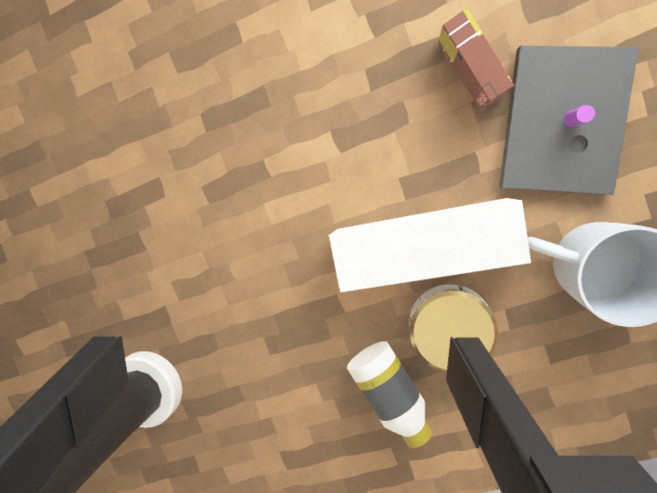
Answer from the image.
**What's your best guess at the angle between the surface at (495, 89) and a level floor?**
0°.

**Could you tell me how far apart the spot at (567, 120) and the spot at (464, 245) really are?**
148 mm.

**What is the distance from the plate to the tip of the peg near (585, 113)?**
29 mm.

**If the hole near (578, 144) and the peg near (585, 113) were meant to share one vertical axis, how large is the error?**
24 mm.

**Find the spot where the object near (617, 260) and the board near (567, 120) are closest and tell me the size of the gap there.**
26 mm.

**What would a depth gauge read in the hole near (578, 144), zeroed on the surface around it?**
5 mm.

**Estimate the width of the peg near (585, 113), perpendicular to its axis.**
14 mm.

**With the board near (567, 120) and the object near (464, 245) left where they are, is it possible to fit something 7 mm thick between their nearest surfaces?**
Yes.

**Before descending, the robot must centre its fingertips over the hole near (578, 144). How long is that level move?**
206 mm.

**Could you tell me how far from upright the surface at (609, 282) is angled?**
90°.

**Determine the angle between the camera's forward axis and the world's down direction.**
13°.

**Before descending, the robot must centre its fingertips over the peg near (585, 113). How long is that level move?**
210 mm.

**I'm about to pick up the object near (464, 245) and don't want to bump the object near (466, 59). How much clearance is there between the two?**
89 mm.

